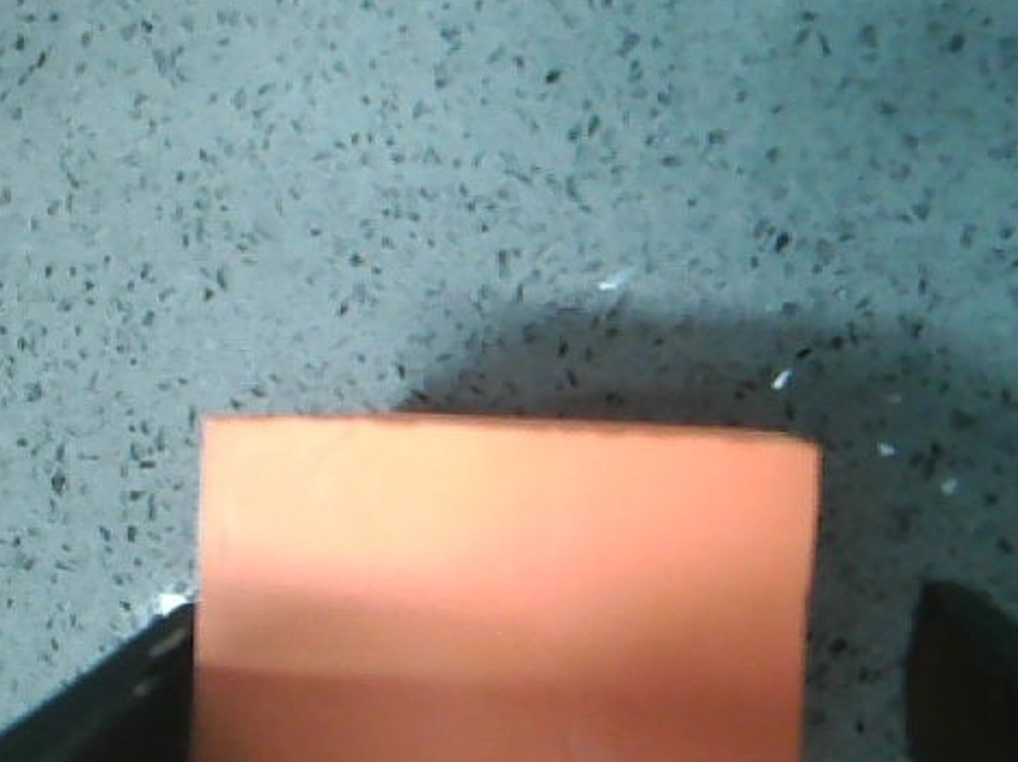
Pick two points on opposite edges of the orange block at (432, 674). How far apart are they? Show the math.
Physical size: about 5.2 cm
Endpoints: (198, 667), (801, 687)
Size in pixels = sqrt((801 - 198)^2 + (687 - 667)^2) = 603 px
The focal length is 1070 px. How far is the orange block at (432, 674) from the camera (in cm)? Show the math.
Depth = focal length * physical size / size in pixels = 1070 * 5.2 / 603 = 9.2 cm
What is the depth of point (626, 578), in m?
0.09
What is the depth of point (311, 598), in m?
0.09
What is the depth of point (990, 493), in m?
0.15
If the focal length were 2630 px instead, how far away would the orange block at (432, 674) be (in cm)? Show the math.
Depth = focal length * physical size / size in pixels = 2630 * 5.2 / 603 = 22.7 cm
